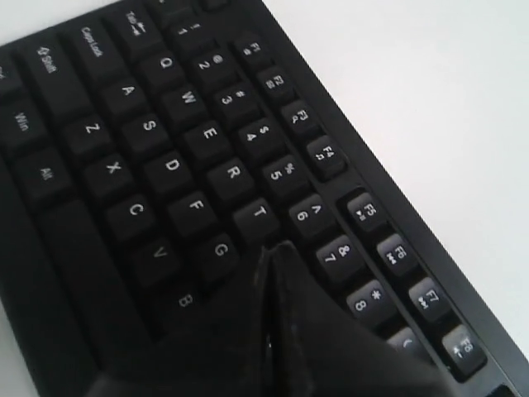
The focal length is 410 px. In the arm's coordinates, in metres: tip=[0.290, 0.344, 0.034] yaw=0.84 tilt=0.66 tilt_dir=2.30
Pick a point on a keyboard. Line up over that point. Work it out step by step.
Keyboard: at (173, 138)
Spot straight below the gripper: (261, 298)
Gap right in the image ≈ -0.035 m
Gap up in the image ≈ 0.060 m
Image right, in the arm's axes = (cos(yaw), sin(yaw)) = (cos(0.84), sin(0.84)) = (0.667, 0.745)
Image up, in the arm's axes = (-sin(yaw), cos(yaw)) = (-0.745, 0.667)
Move = gap right × image right + gap up × image up = -0.035 × (0.667, 0.745) + 0.060 × (-0.745, 0.667) = (-0.068, 0.014) m
New position = tip + move = (0.290, 0.344) + (-0.068, 0.014) = (0.222, 0.358) m
Distance to move = √((-0.068)² + 0.014²) = 0.069 m
Lined up before moving (within 0.02 m)? 0.069 ≥ 0.02, so no
